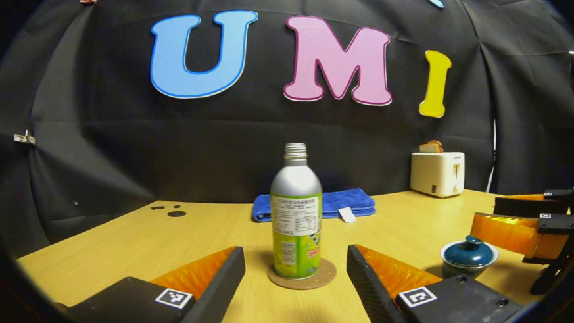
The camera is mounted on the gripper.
### What's the z-distance of the wooden table @ (203, 227) from the camera (cm)? Leave out the unit.
42.8

### What's the z-distance of the folded blue towel @ (328, 203) from the camera (cm)? Leave out the unit.
55.0

### What's the z-distance of the round brown coaster @ (323, 277) from the camera (cm)? Leave out the unit.
24.0

### What's the z-distance of the white toaster @ (437, 173) from the camera (cm)? Leave out the unit.
53.8

